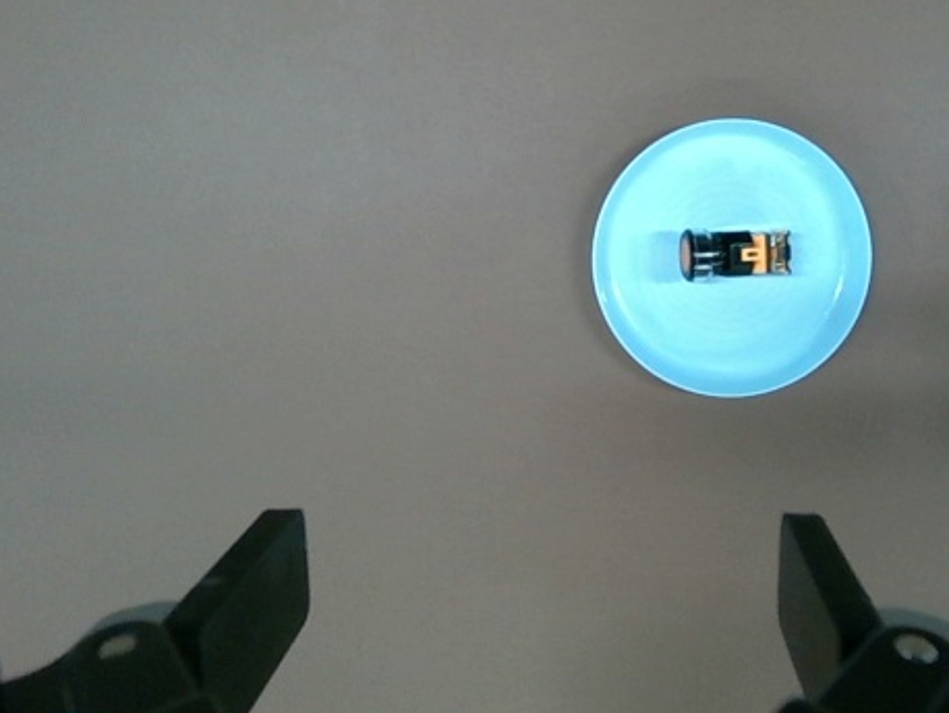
true width of the blue plate at (749,336) (centimeters): 18.5
the blue plate at (749,336) camera depth (centimeters): 54.9
